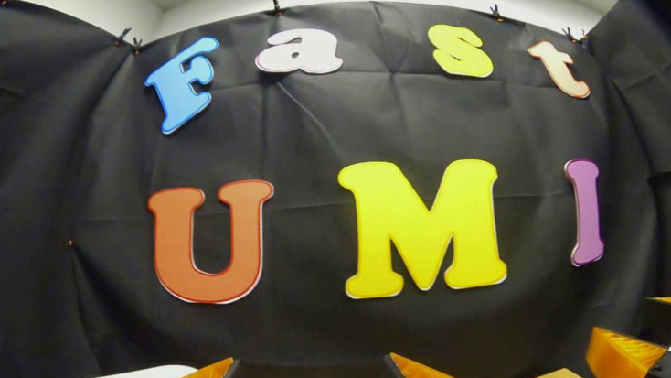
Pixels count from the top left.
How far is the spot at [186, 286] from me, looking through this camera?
0.550 m.

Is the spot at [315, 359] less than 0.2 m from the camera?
No.

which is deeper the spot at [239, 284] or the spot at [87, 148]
The spot at [87, 148].

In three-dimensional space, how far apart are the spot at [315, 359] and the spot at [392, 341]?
0.163 m.

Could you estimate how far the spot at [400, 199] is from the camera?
0.581 m.

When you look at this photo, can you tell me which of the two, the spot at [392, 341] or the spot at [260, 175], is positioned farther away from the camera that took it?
The spot at [260, 175].

